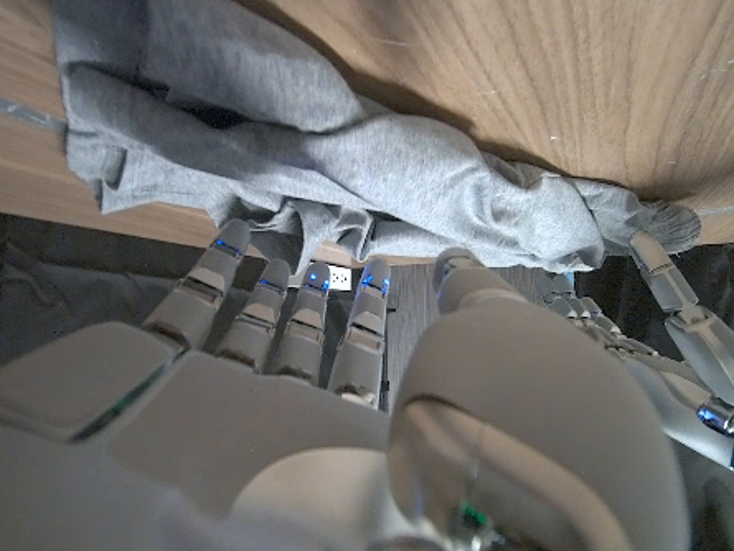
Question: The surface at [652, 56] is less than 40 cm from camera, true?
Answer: yes

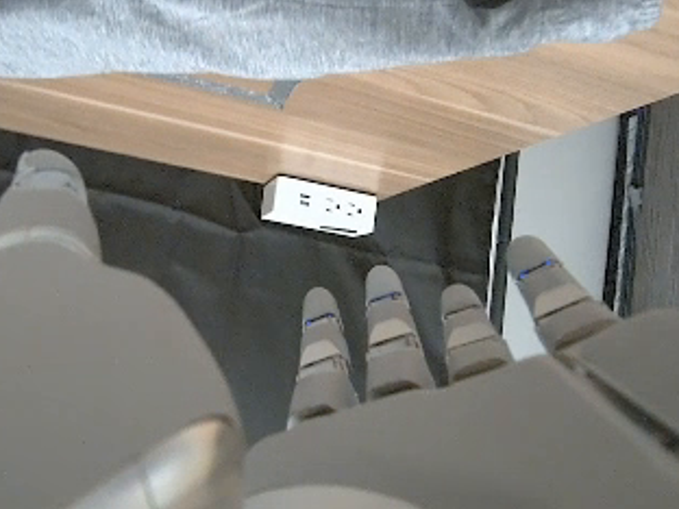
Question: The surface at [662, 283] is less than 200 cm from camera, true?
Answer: yes

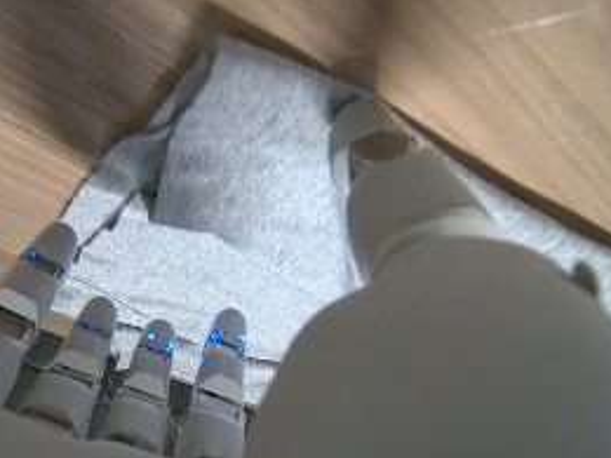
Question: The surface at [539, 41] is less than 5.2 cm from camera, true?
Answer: no

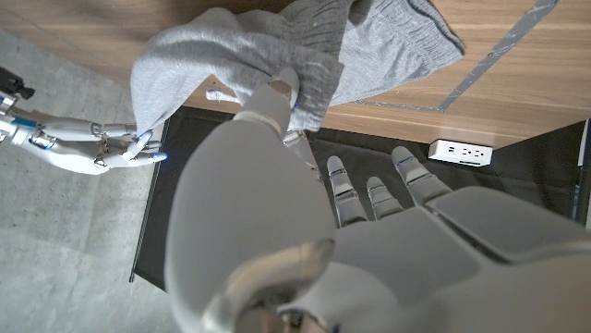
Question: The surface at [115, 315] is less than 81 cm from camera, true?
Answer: no

